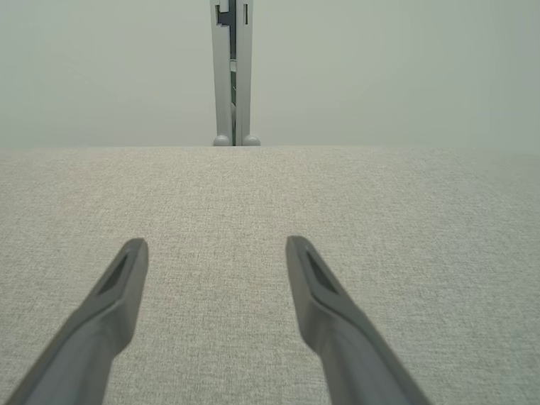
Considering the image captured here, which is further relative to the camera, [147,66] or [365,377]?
[147,66]

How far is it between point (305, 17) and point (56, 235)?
2.071ft

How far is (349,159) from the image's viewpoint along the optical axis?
0.423 m

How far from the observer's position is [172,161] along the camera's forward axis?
1.315ft

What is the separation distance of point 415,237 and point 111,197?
267 millimetres

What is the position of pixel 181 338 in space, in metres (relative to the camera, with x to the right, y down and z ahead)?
(-0.052, 0.081, 0.197)

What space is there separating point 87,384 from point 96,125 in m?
0.850

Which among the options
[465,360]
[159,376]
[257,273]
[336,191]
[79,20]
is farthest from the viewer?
[79,20]

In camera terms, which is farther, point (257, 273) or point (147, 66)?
point (147, 66)

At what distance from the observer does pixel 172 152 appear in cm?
43.1

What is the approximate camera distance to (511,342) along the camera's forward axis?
0.723ft

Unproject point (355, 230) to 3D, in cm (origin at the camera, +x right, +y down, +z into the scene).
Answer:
(6.7, 2.3, 29.7)

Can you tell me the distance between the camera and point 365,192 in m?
0.350

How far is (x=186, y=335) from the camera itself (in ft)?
0.653

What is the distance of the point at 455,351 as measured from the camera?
0.692 feet

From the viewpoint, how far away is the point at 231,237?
276mm

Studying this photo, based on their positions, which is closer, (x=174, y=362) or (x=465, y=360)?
(x=174, y=362)

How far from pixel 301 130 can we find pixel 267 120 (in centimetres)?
7.9

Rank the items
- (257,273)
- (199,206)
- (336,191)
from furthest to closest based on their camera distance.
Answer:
(336,191) → (199,206) → (257,273)

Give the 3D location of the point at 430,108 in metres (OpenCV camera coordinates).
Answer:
(0.328, -0.195, 0.805)

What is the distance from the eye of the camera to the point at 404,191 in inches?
14.08

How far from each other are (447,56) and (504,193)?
1.586 feet

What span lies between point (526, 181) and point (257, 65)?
521 millimetres
